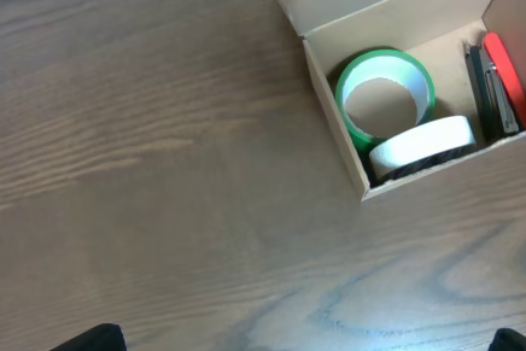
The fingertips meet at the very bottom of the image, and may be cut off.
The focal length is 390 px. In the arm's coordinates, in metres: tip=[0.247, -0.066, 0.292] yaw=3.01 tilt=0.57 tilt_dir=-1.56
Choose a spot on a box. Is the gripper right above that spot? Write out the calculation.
Box: pixel (425, 23)
Going straight down, the gripper lands at: (328, 275)
Offset right in the image ≈ 0.093 m
Offset up in the image ≈ 0.238 m
Image right, in the arm's axes = (cos(yaw), sin(yaw)) = (cos(3.01), sin(3.01)) = (-0.991, 0.131)
Image up, in the arm's axes = (-sin(yaw), cos(yaw)) = (-0.131, -0.991)
Move = offset right · image right + offset up · image up = 0.093 · (-0.991, 0.131) + 0.238 · (-0.131, -0.991) = (-0.123, -0.224) m
New position = tip + move = (0.247, -0.066) + (-0.123, -0.224) = (0.124, -0.290) m
Length of the move = √((-0.123)² + (-0.224)²) = 0.256 m
Lined up (within 0.02 m)? 0.256 ≥ 0.02, so no
